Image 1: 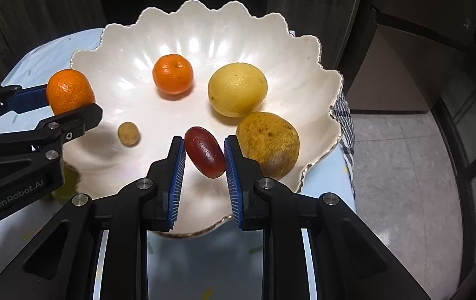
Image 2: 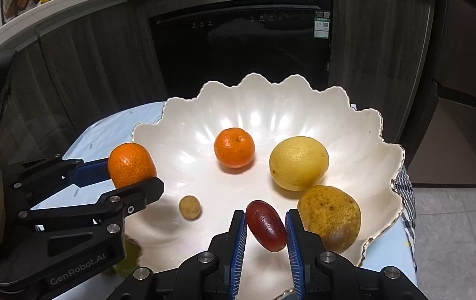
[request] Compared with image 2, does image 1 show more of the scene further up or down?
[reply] Down
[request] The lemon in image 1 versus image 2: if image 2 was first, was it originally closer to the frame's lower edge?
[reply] Yes
